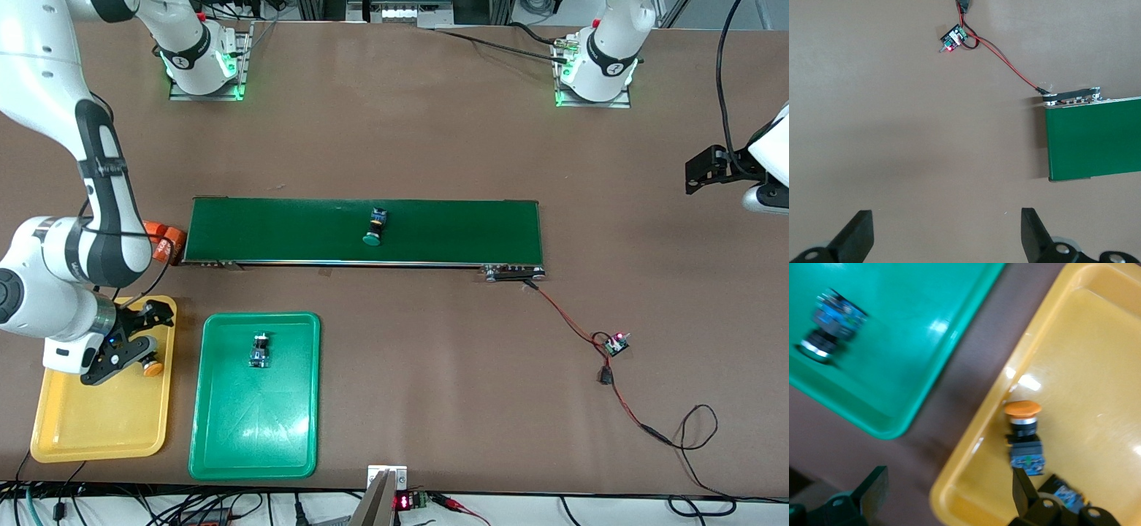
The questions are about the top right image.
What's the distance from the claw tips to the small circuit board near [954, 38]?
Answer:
420 millimetres
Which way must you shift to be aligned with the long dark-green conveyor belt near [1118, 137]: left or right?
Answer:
Right
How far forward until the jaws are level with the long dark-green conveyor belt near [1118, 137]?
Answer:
325 millimetres
